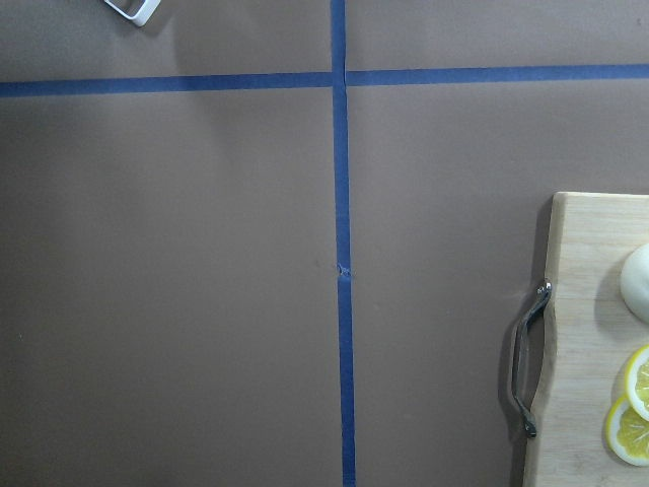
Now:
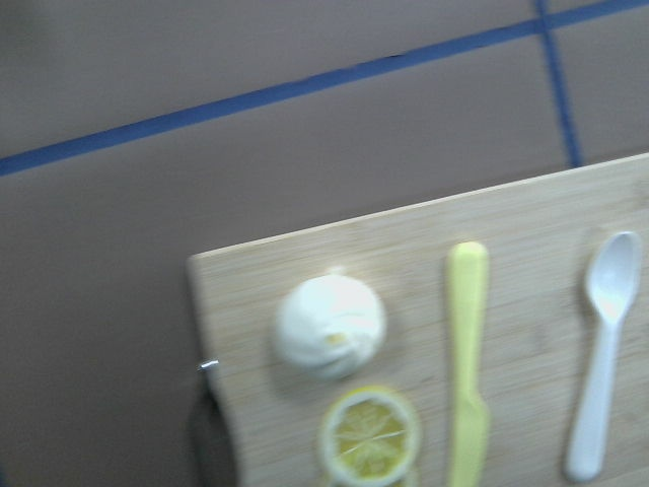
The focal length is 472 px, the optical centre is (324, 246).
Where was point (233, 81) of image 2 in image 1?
[631, 52]
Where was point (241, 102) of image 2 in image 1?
[632, 72]
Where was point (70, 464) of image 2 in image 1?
[405, 334]
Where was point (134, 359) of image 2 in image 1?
[480, 265]
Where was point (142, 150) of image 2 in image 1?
[539, 93]
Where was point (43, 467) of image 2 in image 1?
[384, 331]
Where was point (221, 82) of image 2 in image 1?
[621, 51]
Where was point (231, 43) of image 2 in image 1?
[639, 18]
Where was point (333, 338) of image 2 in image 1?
out of view
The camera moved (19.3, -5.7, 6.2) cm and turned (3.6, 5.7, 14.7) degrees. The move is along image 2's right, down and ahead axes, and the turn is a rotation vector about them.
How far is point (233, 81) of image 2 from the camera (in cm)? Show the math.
In image 1: (631, 52)
Lens distortion: small
Corrected for the turn = (631, 52) rotated by (-3.6, -5.7, -14.7) degrees = (512, 35)
Shift in x = 512 - 233 = 279 px
Pixels from centre = 512 - 324 = 188 px
Depth = (focal length × move right - pixels from centre × move ahead) / shift = (472 × 19.3 - 188 × 6.2) / 279 = (9109.6 - 1165.6) / 279 = 7944 / 279 = 28.5 cm
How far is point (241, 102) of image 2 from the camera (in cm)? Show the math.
In image 1: (632, 72)
Lens distortion: small
Corrected for the turn = (632, 72) rotated by (-3.6, -5.7, -14.7) degrees = (518, 52)
Shift in x = 518 - 241 = 277 px
Pixels from centre = 518 - 324 = 194 px
Depth = (focal length × move right - pixels from centre × move ahead) / shift = (472 × 19.3 - 194 × 6.2) / 277 = (9109.6 - 1202.8) / 277 = 7906.8 / 277 = 28.5 cm
